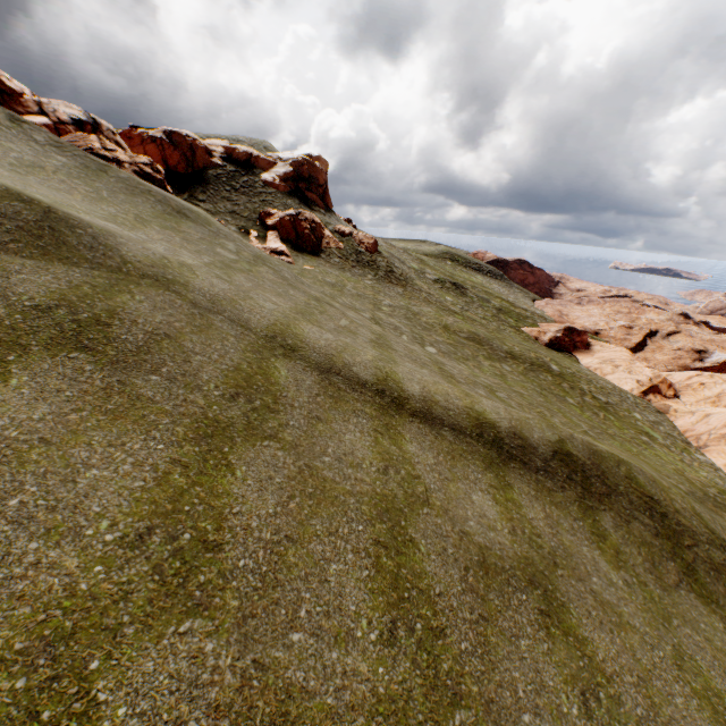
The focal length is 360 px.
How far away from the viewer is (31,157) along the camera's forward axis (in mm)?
12516

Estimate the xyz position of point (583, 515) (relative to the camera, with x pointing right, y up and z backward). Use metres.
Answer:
(6.08, -4.20, -10.00)

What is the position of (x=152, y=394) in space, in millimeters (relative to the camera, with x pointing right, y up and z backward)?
(-3440, -510, -5934)

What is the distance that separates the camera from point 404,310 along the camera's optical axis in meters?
30.4

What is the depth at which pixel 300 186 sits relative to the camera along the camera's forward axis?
40.6 metres

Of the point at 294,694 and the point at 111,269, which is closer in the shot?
the point at 294,694

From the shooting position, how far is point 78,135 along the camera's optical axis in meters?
18.8

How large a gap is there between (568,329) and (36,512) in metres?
53.5

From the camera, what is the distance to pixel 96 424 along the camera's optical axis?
5.05m

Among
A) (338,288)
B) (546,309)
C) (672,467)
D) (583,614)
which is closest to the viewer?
(583,614)

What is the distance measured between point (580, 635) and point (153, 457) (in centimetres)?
763

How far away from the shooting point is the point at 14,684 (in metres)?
2.74

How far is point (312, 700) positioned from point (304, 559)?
148 cm

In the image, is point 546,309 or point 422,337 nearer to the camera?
point 422,337

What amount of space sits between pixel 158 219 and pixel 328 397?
36.3 feet

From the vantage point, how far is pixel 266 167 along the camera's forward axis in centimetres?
3984

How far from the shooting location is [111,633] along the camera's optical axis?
329 centimetres

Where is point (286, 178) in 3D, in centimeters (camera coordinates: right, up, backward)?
(-828, 1993, -3925)

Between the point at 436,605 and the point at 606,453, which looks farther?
the point at 606,453

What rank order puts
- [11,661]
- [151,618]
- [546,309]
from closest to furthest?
[11,661] → [151,618] → [546,309]

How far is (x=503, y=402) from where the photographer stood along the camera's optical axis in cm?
1703

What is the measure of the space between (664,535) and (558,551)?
555 centimetres

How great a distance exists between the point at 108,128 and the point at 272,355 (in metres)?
28.7
